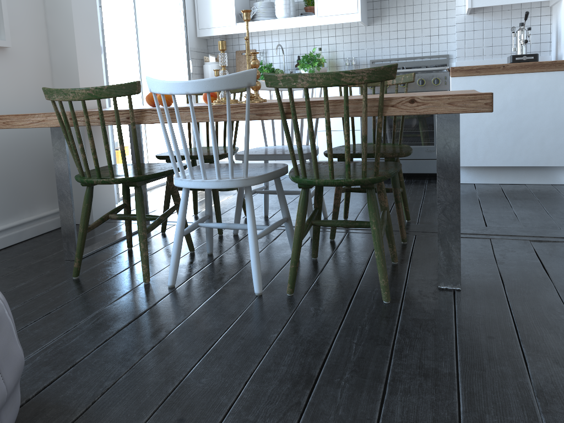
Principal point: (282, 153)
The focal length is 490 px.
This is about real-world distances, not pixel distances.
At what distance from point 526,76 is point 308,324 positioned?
2678 millimetres

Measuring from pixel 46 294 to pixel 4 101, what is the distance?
49.0 inches

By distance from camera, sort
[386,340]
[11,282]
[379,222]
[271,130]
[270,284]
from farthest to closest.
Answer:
[271,130]
[11,282]
[270,284]
[379,222]
[386,340]

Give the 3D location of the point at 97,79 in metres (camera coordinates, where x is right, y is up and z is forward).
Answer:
(-1.16, 0.47, 3.06)

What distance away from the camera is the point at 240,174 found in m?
1.91

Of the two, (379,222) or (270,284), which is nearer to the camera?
(379,222)

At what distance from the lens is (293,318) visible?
5.33 feet

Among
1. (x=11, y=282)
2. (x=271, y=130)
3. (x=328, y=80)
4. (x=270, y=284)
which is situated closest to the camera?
(x=328, y=80)

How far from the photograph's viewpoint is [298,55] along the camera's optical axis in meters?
4.70

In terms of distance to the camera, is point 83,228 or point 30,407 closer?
point 30,407

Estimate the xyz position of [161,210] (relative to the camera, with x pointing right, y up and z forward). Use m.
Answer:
(-0.83, -0.39, 3.32)

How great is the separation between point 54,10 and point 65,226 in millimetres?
1367

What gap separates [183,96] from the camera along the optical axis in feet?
44.6

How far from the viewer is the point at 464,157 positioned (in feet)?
11.8

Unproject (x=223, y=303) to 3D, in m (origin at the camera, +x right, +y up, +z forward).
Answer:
(-0.21, -0.55, 1.77)

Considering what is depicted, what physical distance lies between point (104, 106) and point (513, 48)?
3.07 m

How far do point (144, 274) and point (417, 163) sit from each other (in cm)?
255

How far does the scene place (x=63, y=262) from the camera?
91.3 inches

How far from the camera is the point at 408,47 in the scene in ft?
14.5

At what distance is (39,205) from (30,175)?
0.19 metres

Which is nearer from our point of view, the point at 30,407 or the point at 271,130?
the point at 30,407

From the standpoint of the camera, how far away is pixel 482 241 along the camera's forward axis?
2.32 m

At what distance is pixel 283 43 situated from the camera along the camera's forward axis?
4787mm
